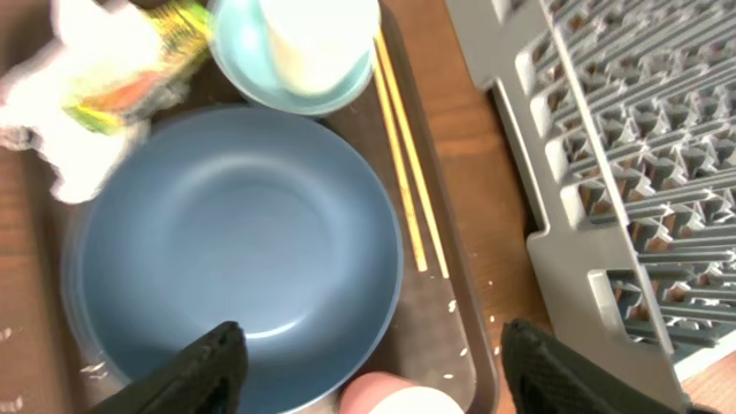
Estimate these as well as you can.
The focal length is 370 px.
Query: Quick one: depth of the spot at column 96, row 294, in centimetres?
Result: 23.5 centimetres
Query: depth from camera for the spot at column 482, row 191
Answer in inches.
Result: 14.0 inches
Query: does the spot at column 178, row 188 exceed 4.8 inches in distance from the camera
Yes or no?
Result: yes
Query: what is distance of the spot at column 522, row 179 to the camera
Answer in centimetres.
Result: 35.9 centimetres
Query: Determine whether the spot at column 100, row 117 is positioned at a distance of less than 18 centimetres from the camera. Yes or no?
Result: no
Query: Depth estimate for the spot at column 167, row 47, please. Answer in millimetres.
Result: 270 millimetres
